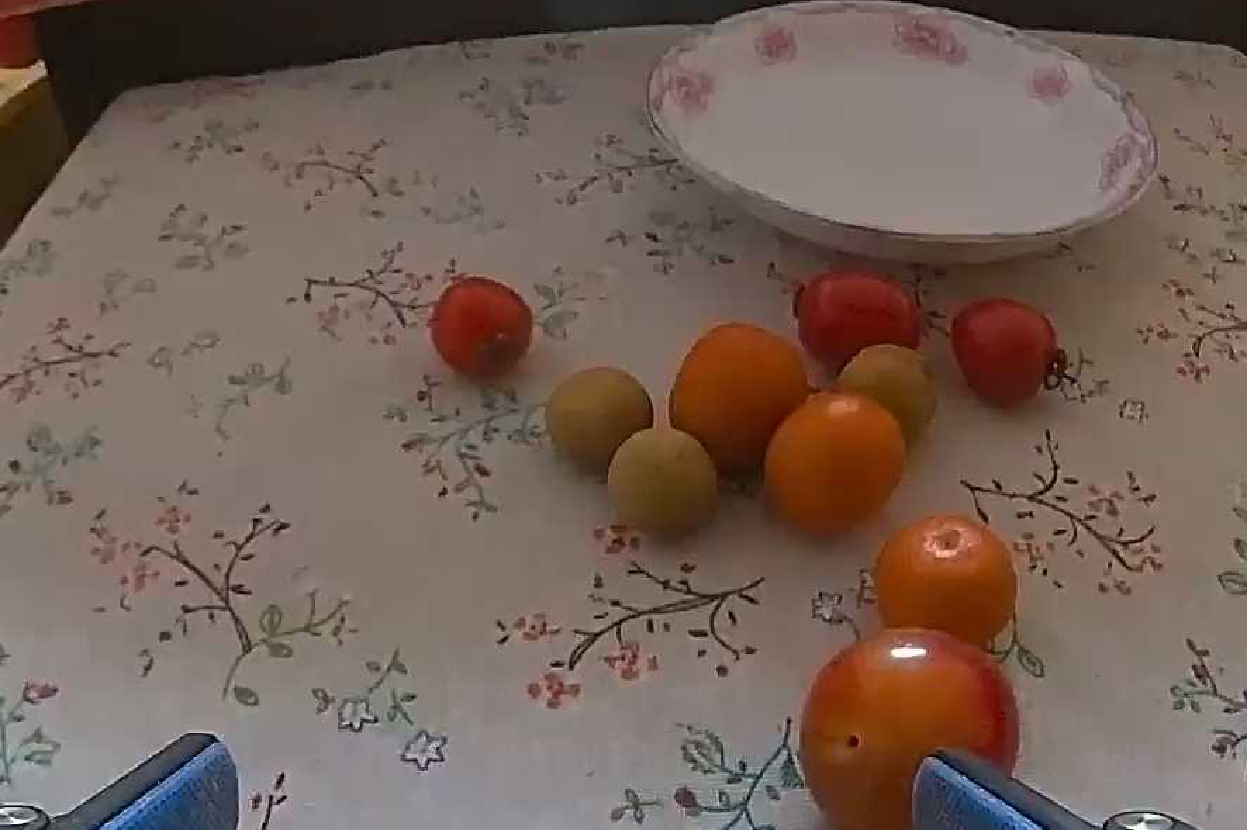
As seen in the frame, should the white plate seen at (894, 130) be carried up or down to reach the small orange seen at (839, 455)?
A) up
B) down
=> B) down
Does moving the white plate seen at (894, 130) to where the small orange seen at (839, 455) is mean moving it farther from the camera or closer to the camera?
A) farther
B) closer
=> B) closer
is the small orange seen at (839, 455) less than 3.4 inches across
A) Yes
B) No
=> A) Yes
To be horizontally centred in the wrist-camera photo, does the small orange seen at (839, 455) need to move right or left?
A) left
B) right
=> A) left
